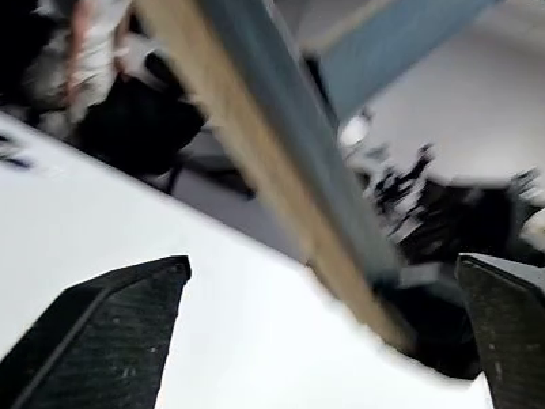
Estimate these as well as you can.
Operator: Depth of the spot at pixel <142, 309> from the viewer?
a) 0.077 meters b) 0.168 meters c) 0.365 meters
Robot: a)
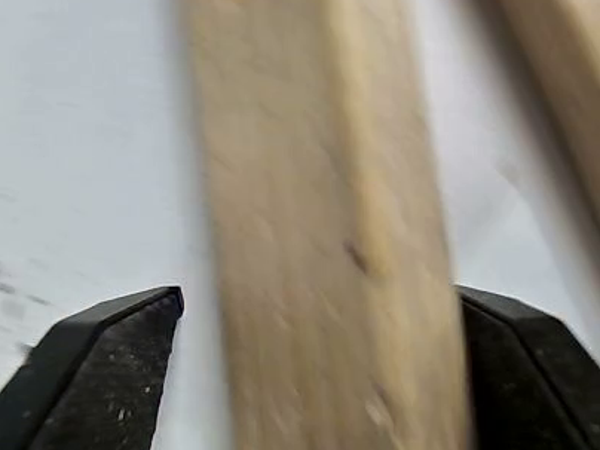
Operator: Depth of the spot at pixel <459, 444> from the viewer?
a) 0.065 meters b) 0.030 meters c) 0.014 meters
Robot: a)
